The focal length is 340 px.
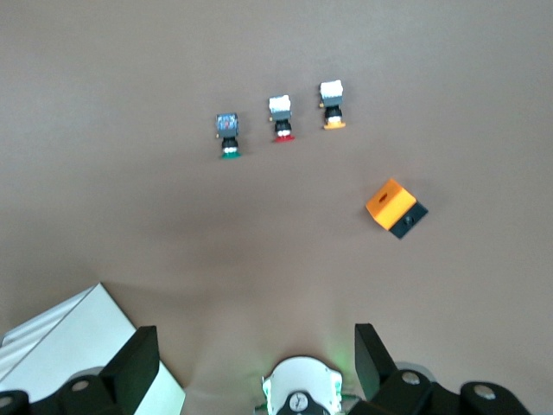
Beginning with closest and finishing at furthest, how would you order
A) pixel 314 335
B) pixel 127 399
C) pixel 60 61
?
pixel 127 399 → pixel 60 61 → pixel 314 335

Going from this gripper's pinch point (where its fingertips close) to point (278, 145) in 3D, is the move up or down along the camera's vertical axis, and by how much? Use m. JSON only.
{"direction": "up", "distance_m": 0.177}

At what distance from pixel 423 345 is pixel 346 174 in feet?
1.461

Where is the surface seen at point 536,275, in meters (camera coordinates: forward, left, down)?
(0.688, -0.536, 0.138)

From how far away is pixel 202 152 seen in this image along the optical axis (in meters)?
0.629

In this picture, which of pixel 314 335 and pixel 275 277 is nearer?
pixel 275 277

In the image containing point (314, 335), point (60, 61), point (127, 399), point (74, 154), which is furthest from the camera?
point (314, 335)

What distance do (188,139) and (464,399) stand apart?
599 millimetres

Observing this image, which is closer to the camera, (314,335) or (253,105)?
(253,105)

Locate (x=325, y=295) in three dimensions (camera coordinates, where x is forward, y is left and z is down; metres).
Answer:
(0.722, -0.101, 0.186)

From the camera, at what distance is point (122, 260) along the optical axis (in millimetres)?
709

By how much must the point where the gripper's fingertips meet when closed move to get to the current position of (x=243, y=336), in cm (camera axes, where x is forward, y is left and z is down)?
(60.1, 7.0, 23.3)

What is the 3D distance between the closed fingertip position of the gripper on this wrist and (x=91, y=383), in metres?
0.076

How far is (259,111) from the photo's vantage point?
1.972ft

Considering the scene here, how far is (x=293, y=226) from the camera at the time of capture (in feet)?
2.204

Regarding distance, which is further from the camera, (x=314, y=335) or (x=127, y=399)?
(x=314, y=335)

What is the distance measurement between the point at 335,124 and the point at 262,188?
0.599 feet

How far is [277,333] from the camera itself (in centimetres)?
75.9

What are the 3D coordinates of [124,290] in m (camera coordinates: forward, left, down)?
(0.733, 0.339, 0.179)

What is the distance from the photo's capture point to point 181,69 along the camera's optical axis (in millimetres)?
581

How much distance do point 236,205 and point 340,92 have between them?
0.283 meters

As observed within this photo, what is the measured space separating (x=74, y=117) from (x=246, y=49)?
34.1 centimetres

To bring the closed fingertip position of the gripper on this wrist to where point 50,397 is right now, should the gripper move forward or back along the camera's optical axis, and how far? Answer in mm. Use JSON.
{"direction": "back", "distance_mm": 60}

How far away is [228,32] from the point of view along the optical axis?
559mm

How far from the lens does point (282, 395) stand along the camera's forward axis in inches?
28.13

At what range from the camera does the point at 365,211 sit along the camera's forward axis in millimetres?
656

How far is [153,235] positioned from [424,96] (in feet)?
1.910
